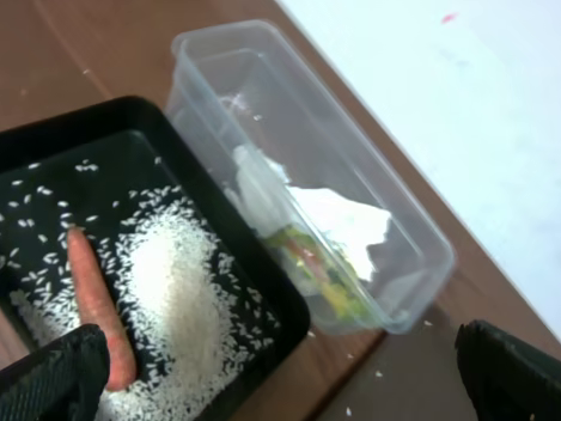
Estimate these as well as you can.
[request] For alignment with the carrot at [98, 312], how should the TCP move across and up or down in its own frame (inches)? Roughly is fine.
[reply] Left: 5 inches, down: 5 inches.
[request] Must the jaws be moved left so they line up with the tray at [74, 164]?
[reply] Yes.
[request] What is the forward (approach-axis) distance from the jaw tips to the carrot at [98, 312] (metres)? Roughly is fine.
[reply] ~0.14 metres.
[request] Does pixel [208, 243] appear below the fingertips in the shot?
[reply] No.
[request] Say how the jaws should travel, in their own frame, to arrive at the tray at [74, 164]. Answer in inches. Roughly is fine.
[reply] Left: 7 inches, down: 2 inches, forward: 10 inches.
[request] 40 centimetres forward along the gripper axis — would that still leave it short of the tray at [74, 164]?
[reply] No.
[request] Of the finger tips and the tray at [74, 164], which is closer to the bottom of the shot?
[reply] The finger tips.
